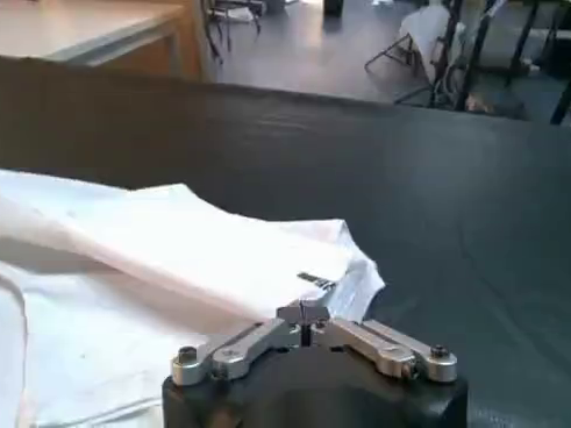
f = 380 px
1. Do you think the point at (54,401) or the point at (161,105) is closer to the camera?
The point at (54,401).
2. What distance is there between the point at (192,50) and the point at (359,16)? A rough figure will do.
171 inches.
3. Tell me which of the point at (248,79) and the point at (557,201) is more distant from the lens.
The point at (248,79).
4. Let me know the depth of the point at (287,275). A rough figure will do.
10 inches.
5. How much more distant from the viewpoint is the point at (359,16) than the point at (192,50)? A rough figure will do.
144 inches.
